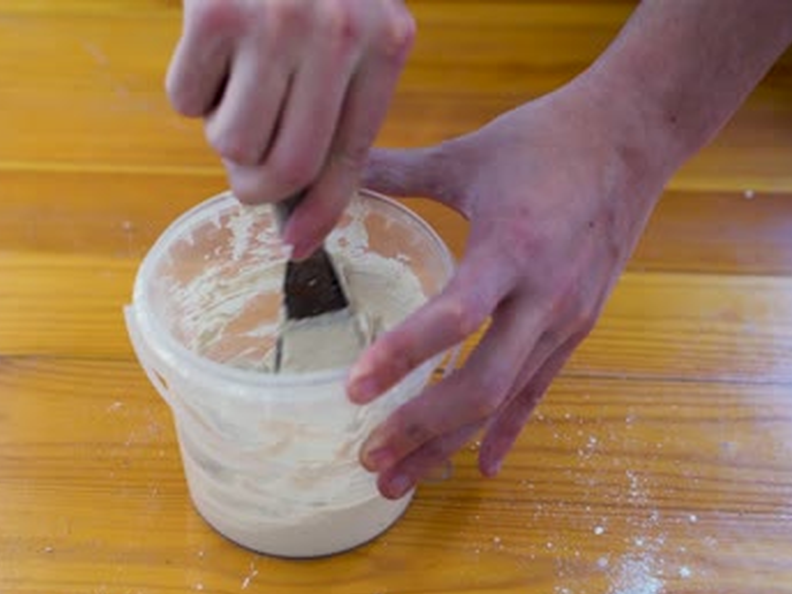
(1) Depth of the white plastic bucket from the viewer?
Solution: roughly 57.5 cm
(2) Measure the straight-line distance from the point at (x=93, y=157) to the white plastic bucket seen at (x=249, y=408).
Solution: roughly 29.0 cm
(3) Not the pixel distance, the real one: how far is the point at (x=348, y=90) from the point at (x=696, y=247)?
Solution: roughly 32.3 cm
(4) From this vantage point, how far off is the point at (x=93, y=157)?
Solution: roughly 82.1 cm
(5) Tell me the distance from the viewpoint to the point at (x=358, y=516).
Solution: roughly 61.7 cm
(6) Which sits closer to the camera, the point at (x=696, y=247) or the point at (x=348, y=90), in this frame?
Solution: the point at (x=348, y=90)
